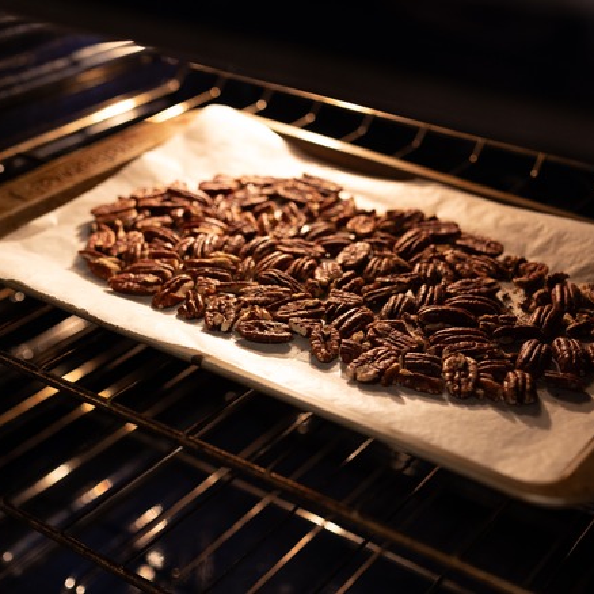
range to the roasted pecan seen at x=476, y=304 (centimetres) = 74.2
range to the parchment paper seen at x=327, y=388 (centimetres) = 69.6
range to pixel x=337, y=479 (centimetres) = 92.4
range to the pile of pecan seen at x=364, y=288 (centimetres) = 76.6
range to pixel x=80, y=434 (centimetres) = 96.1
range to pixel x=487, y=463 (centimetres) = 64.3
